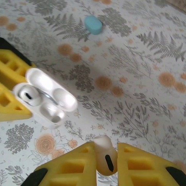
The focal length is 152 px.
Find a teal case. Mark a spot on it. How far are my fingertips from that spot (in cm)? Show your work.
Where the fingertips would meet: pixel (106, 150), depth ~ 9.3 cm
Teal case: pixel (93, 24), depth ~ 43.3 cm
Ahead = object depth - fingertip depth = 43.3 - 9.3 = 34.0 cm
Right of the fingertips ~ -3.2 cm
Down from the fingertips ~ -23.2 cm
Straight-line distance = sqrt(ahead**2 + right**2 + down**2) = sqrt(34.0**2 + (-3.2)**2 + (-23.2)**2) = 41.3 cm
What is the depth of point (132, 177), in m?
0.057
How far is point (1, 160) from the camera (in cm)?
30.4
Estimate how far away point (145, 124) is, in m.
0.357
